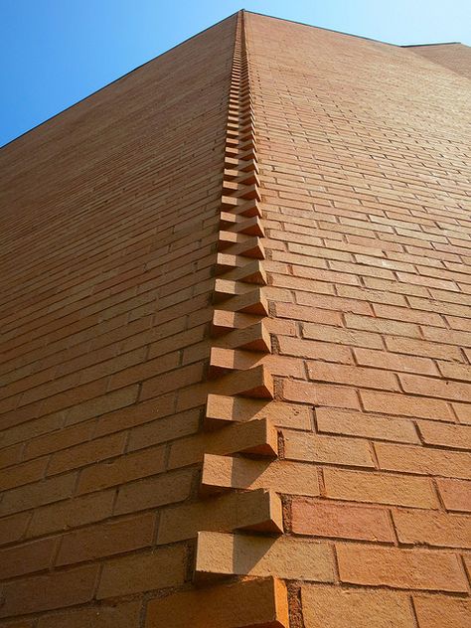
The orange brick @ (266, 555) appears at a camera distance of 28 in.
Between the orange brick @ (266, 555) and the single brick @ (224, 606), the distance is 3 in.
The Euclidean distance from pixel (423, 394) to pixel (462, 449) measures 5 in.
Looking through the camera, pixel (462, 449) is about 36 in away.
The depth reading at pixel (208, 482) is 30 in.
